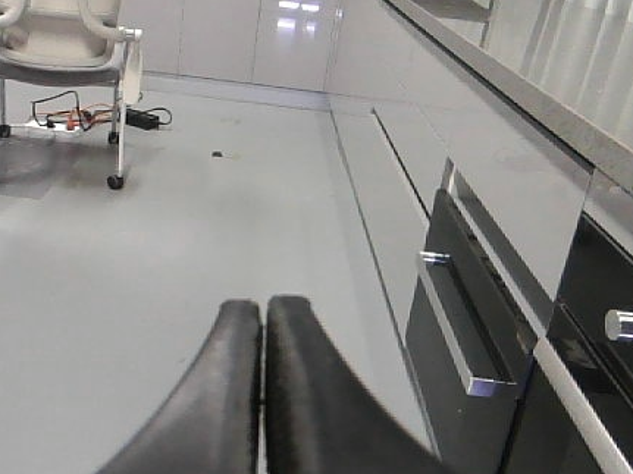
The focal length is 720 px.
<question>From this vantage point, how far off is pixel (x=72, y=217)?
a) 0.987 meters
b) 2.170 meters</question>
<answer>b</answer>
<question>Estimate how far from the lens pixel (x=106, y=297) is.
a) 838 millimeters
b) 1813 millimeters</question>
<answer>b</answer>
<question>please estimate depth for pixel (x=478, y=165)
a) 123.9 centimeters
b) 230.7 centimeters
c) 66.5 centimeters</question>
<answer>a</answer>
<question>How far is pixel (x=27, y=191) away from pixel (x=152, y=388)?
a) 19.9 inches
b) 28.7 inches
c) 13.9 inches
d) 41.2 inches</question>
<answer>d</answer>
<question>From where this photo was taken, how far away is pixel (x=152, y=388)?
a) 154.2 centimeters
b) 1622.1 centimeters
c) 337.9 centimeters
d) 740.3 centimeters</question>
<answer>a</answer>
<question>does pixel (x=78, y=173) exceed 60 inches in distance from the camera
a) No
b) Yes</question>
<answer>b</answer>
